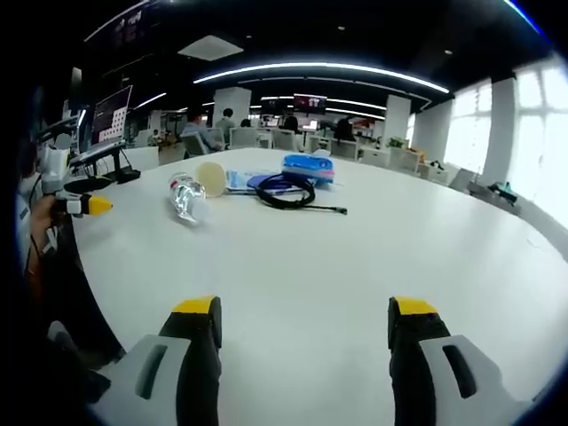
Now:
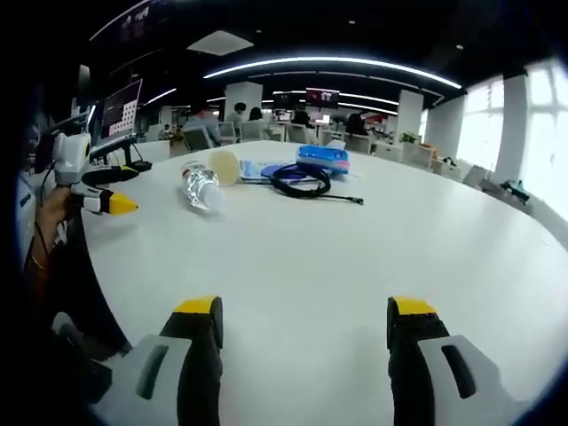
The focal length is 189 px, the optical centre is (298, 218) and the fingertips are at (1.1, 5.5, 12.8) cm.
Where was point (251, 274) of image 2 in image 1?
[239, 284]
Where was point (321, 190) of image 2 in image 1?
[306, 200]
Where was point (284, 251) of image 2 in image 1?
[269, 262]
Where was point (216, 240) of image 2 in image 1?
[203, 251]
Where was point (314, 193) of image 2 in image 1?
[299, 203]
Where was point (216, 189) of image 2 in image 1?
[204, 201]
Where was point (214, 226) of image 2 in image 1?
[201, 237]
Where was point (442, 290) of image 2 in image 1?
[436, 292]
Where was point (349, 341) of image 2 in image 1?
[344, 348]
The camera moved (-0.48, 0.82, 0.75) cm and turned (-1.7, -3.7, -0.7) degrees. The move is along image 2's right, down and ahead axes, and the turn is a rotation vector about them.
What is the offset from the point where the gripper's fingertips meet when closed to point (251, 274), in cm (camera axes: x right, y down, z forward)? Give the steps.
Same point in image 1: (239, 284)
Lens distortion: small
With the camera's turn undone = (239, 284) rotated by (1.7, 3.7, 0.7) degrees = (252, 276)
Shift in y = 276 - 274 = 2 px, too small to triangulate
Estimated depth ≈ 16.9 cm
Right of the camera ≈ -4.4 cm
Down from the camera ≈ 5.4 cm
Offset = (right, down, depth) - fingertips = (-4.4, 5.4, 16.9) - (1.1, 5.5, 12.8) = (-5.5, -0.1, 4.1) cm
Between the fingers? no
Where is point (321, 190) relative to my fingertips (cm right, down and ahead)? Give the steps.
Same point in image 1: (306, 200)
Lens distortion: small
With the camera's turn undone = (306, 200) rotated by (1.7, 3.7, 0.7) degrees = (319, 194)
Shift in y = 194 - 190 = 4 px, too small to triangulate
Estimated depth ≈ 34.6 cm
Right of the camera = (x - centre x) · depth / focal length = (321 - 298) · 34.6 / 189 = 4.2 cm
Down from the camera = (y - centre y) · depth / focal length = (190 - 218) · 34.6 / 189 = -5.1 cm
Offset = (right, down, depth) - fingertips = (4.2, -5.1, 34.6) - (1.1, 5.5, 12.8) = (3.1, -10.6, 21.8) cm
Between the fingers? no
